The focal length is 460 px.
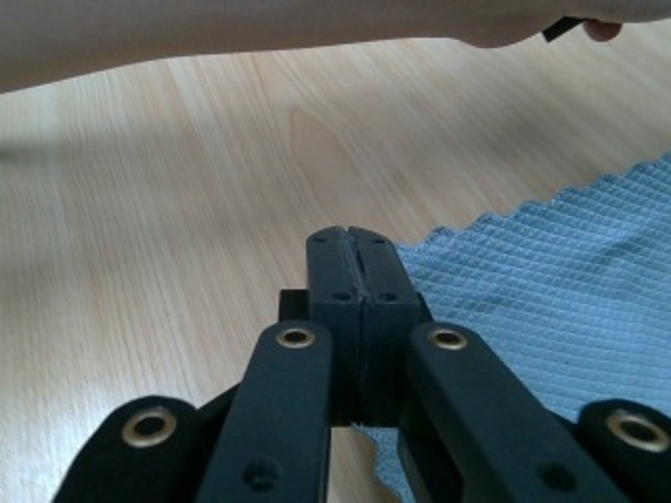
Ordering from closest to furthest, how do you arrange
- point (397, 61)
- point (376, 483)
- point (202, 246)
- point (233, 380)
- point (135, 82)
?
point (376, 483), point (233, 380), point (202, 246), point (135, 82), point (397, 61)

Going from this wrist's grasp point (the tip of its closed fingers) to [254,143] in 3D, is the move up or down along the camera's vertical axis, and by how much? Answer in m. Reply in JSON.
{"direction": "up", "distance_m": 0.054}

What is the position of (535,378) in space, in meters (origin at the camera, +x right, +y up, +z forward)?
(0.061, -0.039, 0.143)

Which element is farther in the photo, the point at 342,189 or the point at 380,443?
the point at 342,189

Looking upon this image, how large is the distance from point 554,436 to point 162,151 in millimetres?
180

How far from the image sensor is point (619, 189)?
188 millimetres

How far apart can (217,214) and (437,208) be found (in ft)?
0.289

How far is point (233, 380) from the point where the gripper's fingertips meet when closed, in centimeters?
5.4

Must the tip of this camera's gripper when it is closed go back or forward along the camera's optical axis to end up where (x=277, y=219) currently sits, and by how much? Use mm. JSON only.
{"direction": "forward", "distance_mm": 64}

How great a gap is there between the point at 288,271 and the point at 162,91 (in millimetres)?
116

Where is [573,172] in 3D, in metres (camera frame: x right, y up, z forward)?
(0.106, 0.035, 0.210)

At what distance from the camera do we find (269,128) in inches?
8.05

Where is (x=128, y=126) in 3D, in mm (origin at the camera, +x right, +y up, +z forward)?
(-92, 55, 196)

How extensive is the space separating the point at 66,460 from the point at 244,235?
0.090 m

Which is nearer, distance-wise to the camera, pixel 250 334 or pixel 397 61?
pixel 250 334

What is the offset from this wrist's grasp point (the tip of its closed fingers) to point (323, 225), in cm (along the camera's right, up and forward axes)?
(-0.7, 1.7, 6.5)

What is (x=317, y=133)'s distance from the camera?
206 millimetres

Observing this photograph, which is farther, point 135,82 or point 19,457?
point 135,82

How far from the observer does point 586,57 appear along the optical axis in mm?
267

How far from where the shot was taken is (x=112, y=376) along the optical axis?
0.443 feet

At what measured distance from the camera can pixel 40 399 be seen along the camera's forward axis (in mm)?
129

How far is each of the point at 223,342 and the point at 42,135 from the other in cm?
12.7

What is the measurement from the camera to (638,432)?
57 millimetres

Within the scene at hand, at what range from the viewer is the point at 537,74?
0.252m

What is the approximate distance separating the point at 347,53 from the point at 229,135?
89mm

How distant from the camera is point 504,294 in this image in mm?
148

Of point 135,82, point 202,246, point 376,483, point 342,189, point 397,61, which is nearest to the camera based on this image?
point 376,483
